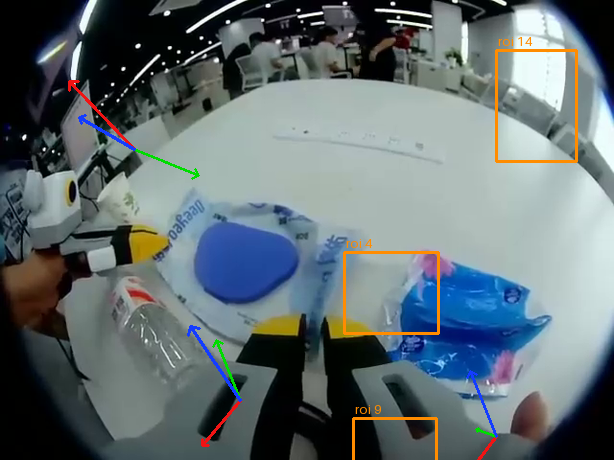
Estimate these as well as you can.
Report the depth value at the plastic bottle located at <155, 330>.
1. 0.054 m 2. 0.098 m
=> 2. 0.098 m
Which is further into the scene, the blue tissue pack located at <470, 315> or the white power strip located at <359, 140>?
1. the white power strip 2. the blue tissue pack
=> 1. the white power strip
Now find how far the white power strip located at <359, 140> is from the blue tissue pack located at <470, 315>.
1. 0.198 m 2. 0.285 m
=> 2. 0.285 m
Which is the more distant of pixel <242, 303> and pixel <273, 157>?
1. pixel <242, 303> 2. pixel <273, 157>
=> 2. pixel <273, 157>
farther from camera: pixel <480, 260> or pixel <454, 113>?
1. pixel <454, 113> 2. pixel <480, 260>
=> 1. pixel <454, 113>
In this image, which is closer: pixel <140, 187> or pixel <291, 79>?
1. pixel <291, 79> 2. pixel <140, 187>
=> 2. pixel <140, 187>
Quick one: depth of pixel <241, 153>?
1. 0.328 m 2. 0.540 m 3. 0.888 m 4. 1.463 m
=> 1. 0.328 m
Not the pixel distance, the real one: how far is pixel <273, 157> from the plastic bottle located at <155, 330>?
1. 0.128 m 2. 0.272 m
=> 2. 0.272 m
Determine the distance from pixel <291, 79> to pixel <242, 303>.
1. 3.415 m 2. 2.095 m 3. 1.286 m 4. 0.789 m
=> 1. 3.415 m
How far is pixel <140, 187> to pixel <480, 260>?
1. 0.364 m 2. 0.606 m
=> 2. 0.606 m
